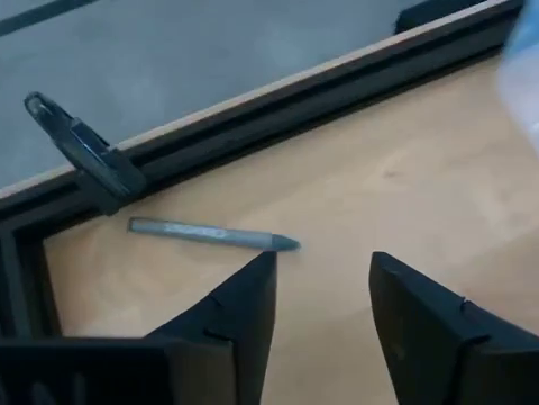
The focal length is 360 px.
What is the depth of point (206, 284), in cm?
18.5
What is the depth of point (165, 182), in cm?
19.8
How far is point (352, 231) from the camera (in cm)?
19.0
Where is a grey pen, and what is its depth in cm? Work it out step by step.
Position in the image: (211, 232)
Endpoints: (128, 225), (298, 245)
Span in the image = sqrt((298 - 128)^2 + (245 - 225)^2) = 171 px
Physical span ≈ 9.2 cm
Distance = focal length * physical span / span in the image = 360 * 9.2 / 171 = 19.4 cm
